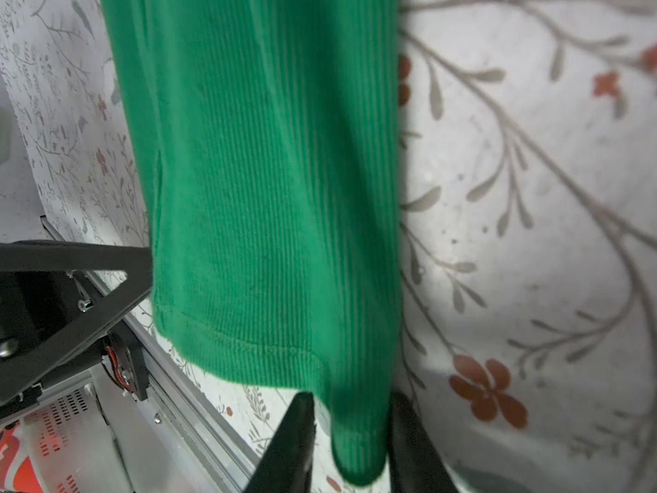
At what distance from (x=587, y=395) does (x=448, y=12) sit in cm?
7.7

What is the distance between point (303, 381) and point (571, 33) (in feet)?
0.357

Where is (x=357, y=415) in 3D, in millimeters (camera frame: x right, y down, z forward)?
(8, 42, 85)

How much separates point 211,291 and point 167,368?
0.191 meters

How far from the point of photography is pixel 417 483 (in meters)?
0.062

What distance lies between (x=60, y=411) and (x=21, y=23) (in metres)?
0.679

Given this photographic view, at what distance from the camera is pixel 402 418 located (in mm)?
80

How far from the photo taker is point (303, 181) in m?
0.077

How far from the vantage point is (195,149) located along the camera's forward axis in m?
0.104

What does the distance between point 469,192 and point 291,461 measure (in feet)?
0.219

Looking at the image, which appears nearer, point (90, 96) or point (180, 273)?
point (180, 273)

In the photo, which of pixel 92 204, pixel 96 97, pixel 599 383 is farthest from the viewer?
pixel 92 204

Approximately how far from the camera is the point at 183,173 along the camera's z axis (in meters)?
0.112

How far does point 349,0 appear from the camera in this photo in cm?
6.6

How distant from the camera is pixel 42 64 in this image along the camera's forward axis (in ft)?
0.923

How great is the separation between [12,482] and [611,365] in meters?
0.903

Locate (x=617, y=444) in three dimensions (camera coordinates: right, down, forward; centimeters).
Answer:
(5.7, 3.7, 5.8)

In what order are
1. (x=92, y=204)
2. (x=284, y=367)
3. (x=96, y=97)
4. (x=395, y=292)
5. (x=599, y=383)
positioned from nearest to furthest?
(x=599, y=383)
(x=395, y=292)
(x=284, y=367)
(x=96, y=97)
(x=92, y=204)

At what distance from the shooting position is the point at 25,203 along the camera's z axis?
1.771 ft

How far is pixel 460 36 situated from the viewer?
0.057 m

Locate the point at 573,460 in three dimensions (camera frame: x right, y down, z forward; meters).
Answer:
(0.053, 0.043, 0.065)

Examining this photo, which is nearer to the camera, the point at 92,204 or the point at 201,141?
the point at 201,141

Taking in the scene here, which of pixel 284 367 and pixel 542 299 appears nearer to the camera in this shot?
pixel 542 299
